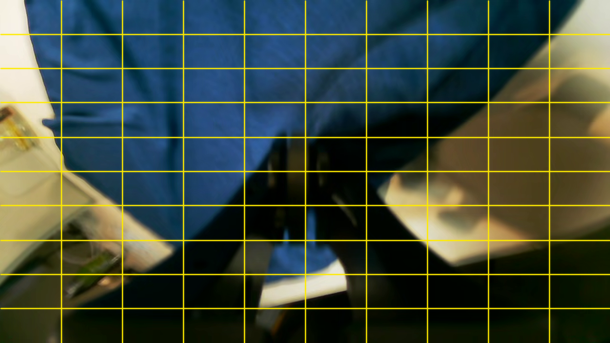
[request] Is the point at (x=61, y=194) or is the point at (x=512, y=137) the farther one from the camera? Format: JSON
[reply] {"answer": "point at (x=61, y=194)"}
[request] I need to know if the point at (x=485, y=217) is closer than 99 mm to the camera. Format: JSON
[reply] {"answer": false}
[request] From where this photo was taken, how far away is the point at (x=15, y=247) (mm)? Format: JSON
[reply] {"answer_mm": 502}
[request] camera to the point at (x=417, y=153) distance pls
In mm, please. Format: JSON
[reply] {"answer_mm": 124}
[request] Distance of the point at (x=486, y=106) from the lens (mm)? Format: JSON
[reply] {"answer_mm": 103}
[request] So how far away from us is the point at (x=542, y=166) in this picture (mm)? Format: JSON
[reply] {"answer_mm": 111}
